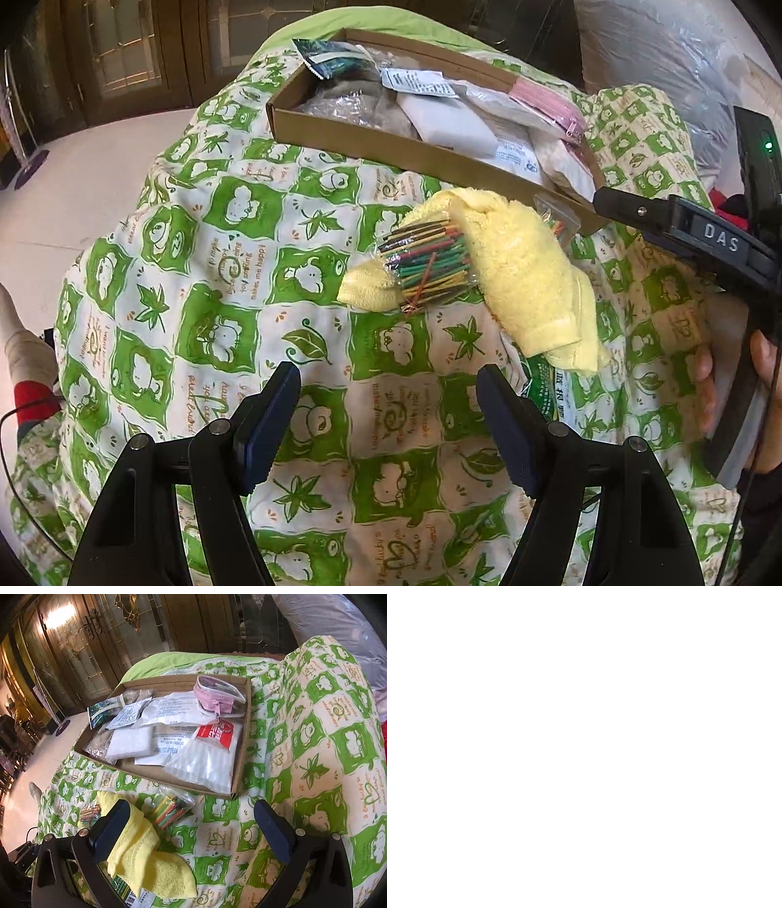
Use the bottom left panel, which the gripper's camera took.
(1) Depth of the surface at (278, 676) minus depth of the towel seen at (145, 855) in millimeters?
Solution: 95 mm
(2) Depth of the shallow cardboard box seen at (155, 773) minus depth of the pink pouch seen at (218, 700) in millimeters?
Solution: 28 mm
(3) Depth of the surface at (219, 633) minus depth of the surface at (211, 809) in millimeters?
Solution: 504 mm
(4) Depth of the sticks seen at (169, 811) minus depth of the surface at (100, 823) in millimeters?
Solution: 84 mm
(5) Which is at a greater distance from the camera, the surface at (122, 837) or the surface at (227, 732)?
Solution: The surface at (227, 732)
(6) Camera distance of the surface at (206, 748) in millimeters?
Solution: 158 mm
(7) I'm wondering how far the towel seen at (145, 855) is from the pink pouch seen at (218, 700). Report lengths in millimeters.
Solution: 183 mm
